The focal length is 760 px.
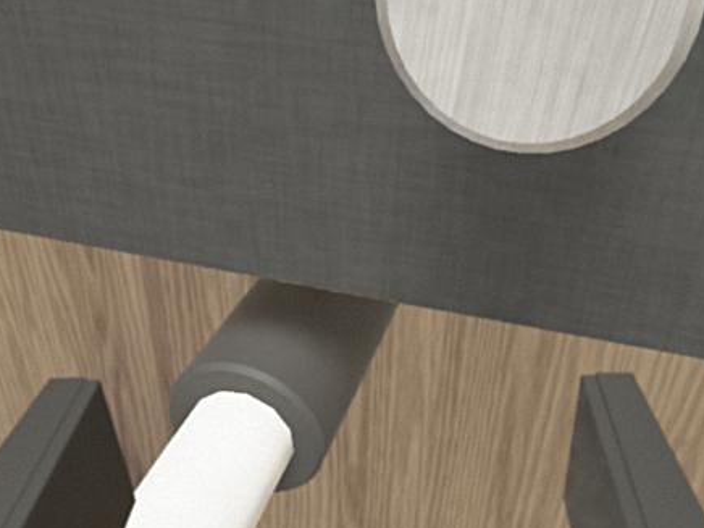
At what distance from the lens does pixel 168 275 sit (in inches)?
58.04

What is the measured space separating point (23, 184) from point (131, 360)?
1.295 m

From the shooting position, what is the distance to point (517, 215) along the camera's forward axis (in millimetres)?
314

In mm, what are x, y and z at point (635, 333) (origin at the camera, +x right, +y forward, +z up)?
(124, 323, -30)

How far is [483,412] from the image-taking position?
1405 millimetres

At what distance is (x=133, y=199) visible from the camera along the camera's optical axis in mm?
372

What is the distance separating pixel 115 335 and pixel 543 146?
4.996 feet

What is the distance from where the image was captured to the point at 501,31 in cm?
17.4

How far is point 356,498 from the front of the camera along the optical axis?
1.628 metres

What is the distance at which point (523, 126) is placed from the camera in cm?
18.3

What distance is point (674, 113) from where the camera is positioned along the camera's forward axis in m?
0.275

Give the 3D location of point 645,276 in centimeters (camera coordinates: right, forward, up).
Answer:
(12.2, 30.9, -0.5)
